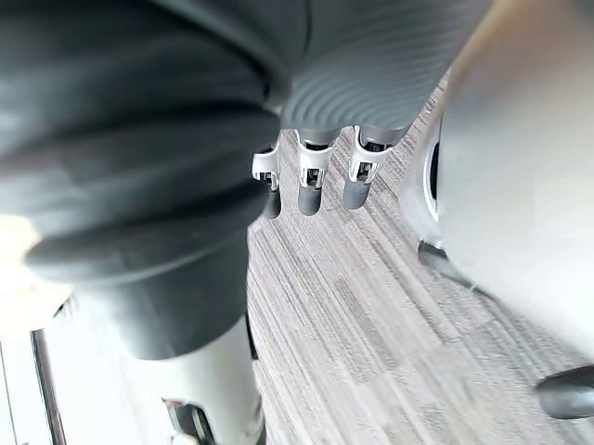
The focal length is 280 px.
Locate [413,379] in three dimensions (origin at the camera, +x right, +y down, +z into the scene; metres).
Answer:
(0.246, 0.291, 0.553)

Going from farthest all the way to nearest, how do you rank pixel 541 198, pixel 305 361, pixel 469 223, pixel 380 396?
pixel 305 361, pixel 380 396, pixel 469 223, pixel 541 198

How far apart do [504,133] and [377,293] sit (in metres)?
0.534

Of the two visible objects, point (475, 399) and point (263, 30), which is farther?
point (475, 399)

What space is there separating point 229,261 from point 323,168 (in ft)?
0.381

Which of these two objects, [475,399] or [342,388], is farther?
[342,388]

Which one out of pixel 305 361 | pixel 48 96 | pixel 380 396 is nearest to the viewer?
pixel 48 96

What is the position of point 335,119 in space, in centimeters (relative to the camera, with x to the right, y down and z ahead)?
(1.4, -3.4, 8.3)

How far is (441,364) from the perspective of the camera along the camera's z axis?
528mm

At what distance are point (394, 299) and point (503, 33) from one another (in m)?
0.543

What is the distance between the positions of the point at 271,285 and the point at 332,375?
0.862ft

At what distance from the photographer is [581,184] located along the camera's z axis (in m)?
0.091

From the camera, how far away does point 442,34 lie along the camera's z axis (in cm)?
6.5

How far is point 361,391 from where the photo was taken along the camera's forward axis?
609 mm

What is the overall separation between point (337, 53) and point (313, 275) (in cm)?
64.9

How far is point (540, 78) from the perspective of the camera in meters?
0.097

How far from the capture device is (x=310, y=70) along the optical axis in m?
0.065

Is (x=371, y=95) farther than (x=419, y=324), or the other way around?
(x=419, y=324)

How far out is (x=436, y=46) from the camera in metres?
0.067

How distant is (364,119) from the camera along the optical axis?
87mm

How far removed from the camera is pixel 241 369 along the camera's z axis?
0.222ft

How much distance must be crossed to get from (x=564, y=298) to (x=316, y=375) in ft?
2.134

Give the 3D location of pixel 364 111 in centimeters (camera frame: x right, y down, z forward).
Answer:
(2.2, -3.6, 8.3)
